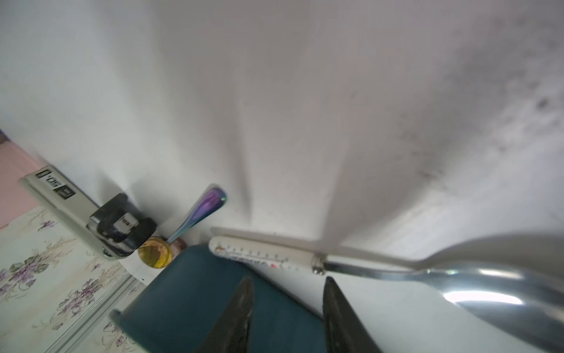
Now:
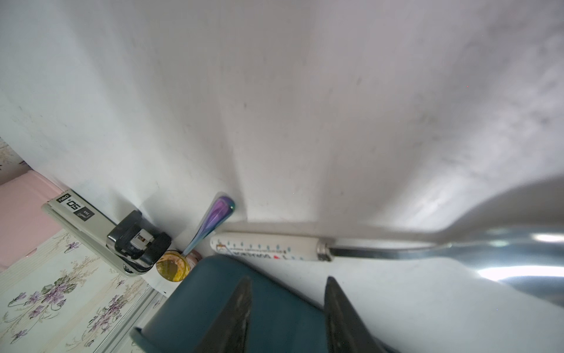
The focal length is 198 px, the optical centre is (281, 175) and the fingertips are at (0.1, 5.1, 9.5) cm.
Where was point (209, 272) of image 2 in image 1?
[195, 262]
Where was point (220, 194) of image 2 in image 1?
[213, 186]
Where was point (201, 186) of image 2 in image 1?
[193, 176]
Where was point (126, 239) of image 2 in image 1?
[109, 222]
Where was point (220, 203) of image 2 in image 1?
[211, 194]
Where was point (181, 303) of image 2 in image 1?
[163, 291]
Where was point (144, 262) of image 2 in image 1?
[126, 246]
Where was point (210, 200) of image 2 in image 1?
[202, 190]
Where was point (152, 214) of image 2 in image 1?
[139, 198]
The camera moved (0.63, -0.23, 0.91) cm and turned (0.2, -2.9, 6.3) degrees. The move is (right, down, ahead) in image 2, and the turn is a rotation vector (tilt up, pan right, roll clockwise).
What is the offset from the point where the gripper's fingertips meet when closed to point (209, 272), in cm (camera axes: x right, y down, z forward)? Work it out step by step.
Match in image 1: (195, 262)
Lens distortion: small
Corrected for the turn = (195, 262) rotated by (-0.2, 2.9, -6.3) degrees = (216, 269)
Disparity in x = 216 - 209 = 7 px, too small to triangulate
Depth by eye ≈ 13.6 cm
Right of the camera ≈ -5.0 cm
Down from the camera ≈ 6.2 cm
From the fingertips = (right, down, depth) - fingertips = (-5.0, 6.2, 13.6) - (0.1, 5.1, 9.5) = (-5.1, 1.1, 4.1) cm
If I closed now, would that point be between the fingertips? no
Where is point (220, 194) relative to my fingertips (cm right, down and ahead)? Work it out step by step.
Match in image 1: (213, 186)
Lens distortion: small
Corrected for the turn = (213, 186) rotated by (-0.2, 2.9, -6.3) degrees = (226, 193)
Disparity in x = 226 - 220 = 6 px, too small to triangulate
Depth by eye ≈ 10.5 cm
Right of the camera = (x - centre x) · depth / focal length = (220 - 281) · 10.5 / 198 = -3.2 cm
Down from the camera = (y - centre y) · depth / focal length = (194 - 175) · 10.5 / 198 = 1.0 cm
From the fingertips = (right, down, depth) - fingertips = (-3.2, 1.0, 10.5) - (0.1, 5.1, 9.5) = (-3.3, -4.1, 1.0) cm
If I closed now, would that point be between the fingertips? no
